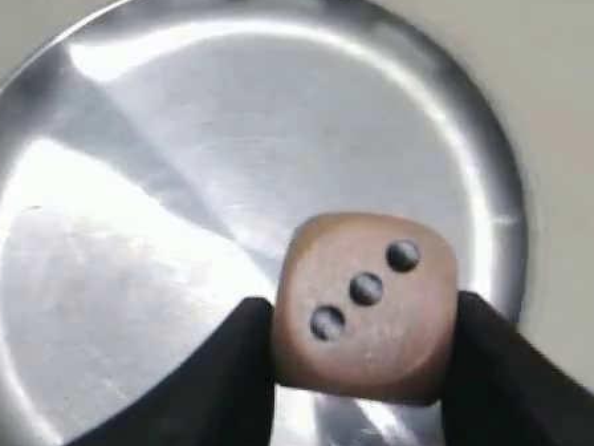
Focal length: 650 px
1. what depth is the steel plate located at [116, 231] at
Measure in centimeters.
29 cm
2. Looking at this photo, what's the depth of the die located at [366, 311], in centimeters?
10 cm
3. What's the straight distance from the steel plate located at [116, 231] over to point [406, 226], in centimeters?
21 cm
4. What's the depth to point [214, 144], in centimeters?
30 cm
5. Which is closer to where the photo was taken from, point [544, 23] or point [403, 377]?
point [403, 377]
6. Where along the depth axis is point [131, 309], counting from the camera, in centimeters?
28 cm
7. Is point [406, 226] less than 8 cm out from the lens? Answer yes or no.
no
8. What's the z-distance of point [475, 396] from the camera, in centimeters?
10 cm
